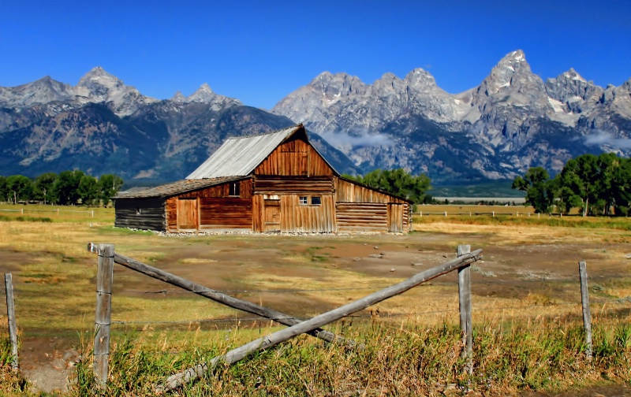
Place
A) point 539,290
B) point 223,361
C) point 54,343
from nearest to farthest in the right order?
point 223,361
point 54,343
point 539,290

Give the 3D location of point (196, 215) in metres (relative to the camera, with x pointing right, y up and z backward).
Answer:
(-9.23, -1.31, -48.91)

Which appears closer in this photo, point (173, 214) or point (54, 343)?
point (54, 343)

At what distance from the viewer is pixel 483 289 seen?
2159cm

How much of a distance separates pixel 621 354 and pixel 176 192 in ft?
134

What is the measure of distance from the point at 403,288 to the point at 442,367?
1.39 metres

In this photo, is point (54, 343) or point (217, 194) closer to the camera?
point (54, 343)

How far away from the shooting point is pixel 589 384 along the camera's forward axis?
395 inches

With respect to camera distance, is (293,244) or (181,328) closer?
(181,328)

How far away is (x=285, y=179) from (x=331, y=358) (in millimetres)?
43532

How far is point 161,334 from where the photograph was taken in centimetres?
943

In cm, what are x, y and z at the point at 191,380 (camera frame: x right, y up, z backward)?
(-158, -231, -803)

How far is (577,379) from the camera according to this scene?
10.1 meters

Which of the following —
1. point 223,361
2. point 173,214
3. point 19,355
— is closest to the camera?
point 223,361

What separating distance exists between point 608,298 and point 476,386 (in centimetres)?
1264

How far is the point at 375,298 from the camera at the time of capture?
351 inches

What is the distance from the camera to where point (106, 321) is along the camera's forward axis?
7.86 meters

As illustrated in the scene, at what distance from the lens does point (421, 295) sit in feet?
64.5

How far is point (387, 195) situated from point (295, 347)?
46.2m

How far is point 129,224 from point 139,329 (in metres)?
44.8

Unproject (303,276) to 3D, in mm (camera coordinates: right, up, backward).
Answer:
(-480, -3049, -24844)

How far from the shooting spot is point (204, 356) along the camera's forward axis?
8.69 metres

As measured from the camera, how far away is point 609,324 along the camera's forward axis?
42.5 ft
